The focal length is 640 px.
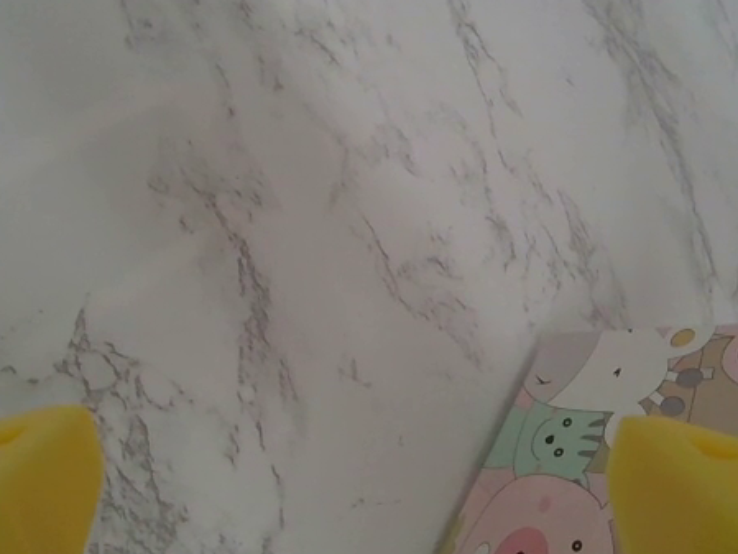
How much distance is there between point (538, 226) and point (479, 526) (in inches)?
5.51

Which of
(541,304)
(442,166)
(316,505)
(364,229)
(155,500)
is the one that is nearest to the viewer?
(155,500)

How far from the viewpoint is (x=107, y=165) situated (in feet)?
0.635

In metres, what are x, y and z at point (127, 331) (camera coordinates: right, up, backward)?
(-0.073, -0.016, -0.191)

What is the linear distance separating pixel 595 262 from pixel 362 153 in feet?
0.486

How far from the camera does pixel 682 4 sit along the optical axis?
0.434m

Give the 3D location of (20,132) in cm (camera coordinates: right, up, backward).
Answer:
(-10.2, 4.2, -18.0)

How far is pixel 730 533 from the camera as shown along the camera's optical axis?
0.225ft

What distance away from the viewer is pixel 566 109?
0.337 meters

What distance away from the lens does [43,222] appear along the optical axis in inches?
7.12

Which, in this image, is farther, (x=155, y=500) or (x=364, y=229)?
(x=364, y=229)

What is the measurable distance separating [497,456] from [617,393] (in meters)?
0.053

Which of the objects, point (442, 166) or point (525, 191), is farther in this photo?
point (525, 191)

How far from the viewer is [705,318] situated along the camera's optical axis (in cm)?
38.8

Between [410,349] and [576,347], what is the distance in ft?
0.248

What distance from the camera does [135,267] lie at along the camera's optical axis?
0.640ft

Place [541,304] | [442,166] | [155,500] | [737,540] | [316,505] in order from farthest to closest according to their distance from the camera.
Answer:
[541,304], [442,166], [316,505], [155,500], [737,540]

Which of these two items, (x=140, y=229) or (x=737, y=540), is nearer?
(x=737, y=540)

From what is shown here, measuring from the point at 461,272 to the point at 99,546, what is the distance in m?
0.168

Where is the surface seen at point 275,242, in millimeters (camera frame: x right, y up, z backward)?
(-33, 12, -225)

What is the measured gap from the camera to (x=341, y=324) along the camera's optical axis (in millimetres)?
237

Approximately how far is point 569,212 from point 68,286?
0.239 meters

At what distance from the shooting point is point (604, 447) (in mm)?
233
